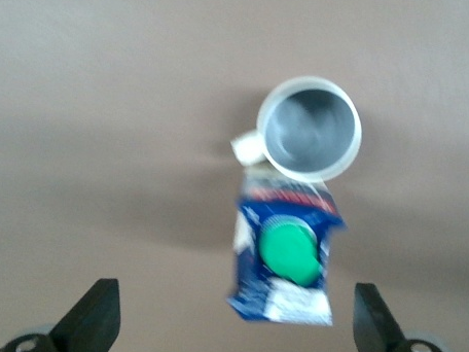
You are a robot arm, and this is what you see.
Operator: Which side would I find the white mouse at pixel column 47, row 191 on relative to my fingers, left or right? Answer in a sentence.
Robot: I can't tell, because I don't see any white mouse.
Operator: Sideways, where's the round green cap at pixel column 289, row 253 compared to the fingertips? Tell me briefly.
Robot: 1.1 inches right, more or less.
